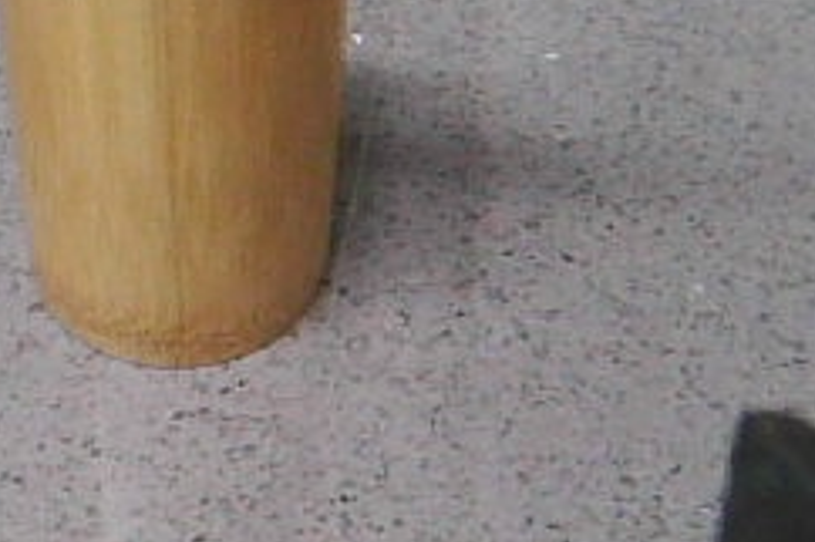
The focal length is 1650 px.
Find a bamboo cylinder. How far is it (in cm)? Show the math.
Pixel: (176, 72)
Opposite edges: (9, 75), (344, 39)
Size in pixels = sqrt((344 - 9)^2 + (75 - 39)^2) = 337 px
Actual size ≈ 7.4 cm
Depth = focal length * actual size / size in pixels = 1650 * 7.4 / 337 = 36.2 cm
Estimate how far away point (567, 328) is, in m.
0.425
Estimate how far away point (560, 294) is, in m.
0.432
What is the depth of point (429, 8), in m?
0.516
